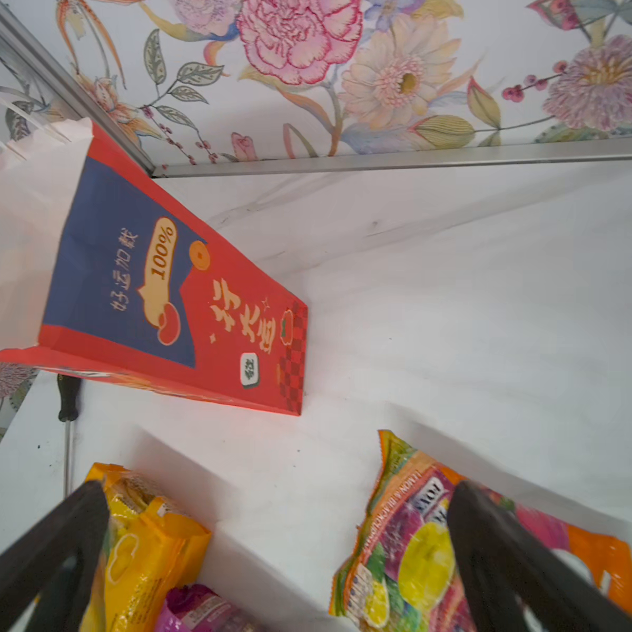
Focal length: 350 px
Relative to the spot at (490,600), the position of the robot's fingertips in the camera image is higher.
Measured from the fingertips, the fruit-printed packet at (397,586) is 21.8 cm away.
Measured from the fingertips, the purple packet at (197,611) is 27.4 cm away.
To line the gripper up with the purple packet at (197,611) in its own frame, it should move 5.9 cm left and 25.3 cm down.
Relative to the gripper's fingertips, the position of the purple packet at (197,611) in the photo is lower.
